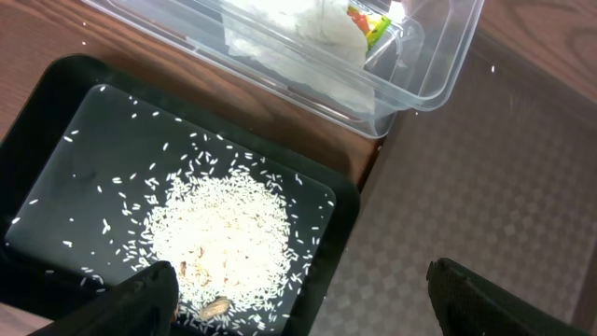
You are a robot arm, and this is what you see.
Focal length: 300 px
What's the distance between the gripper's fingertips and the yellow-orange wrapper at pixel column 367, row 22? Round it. 28 centimeters.
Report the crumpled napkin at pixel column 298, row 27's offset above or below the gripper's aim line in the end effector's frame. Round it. 7 centimeters up.
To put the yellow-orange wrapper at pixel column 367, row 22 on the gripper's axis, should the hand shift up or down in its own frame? Up.
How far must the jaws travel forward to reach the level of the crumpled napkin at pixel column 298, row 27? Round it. 22 centimeters.
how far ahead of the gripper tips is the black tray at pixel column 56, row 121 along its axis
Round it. 17 centimeters.
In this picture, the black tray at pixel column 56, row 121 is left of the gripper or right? Left.
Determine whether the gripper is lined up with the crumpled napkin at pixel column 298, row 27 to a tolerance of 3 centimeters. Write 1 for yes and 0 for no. 0
